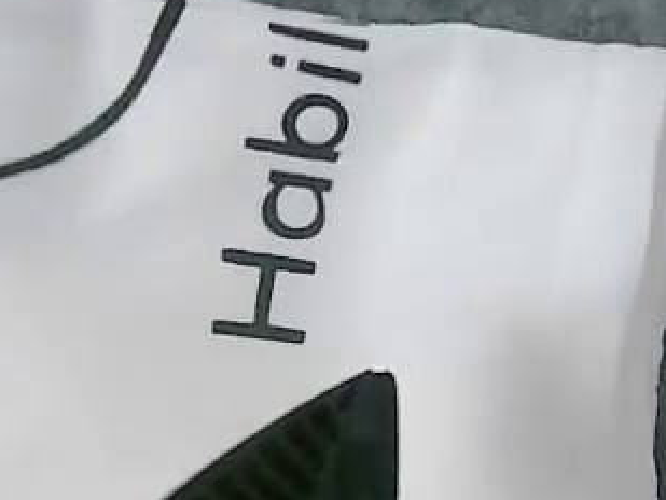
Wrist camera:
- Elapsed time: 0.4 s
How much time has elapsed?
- 0.4 seconds have elapsed.
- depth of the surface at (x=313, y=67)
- Around 0.206 metres
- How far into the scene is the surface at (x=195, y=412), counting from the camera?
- Around 0.204 metres
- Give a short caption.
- Sideways "Habil" lettering on white
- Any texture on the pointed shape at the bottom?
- Yes, it has faint ridge-like stripes.
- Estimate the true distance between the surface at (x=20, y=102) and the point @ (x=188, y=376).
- Around 0.063 metres
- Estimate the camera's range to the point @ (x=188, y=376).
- Around 0.204 metres
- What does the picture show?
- A close-up of a white surface printed with the sideways letters "Habil" and a dark curved line, with a dark pointed shape at the bottom edge and a grey-green surface behind.
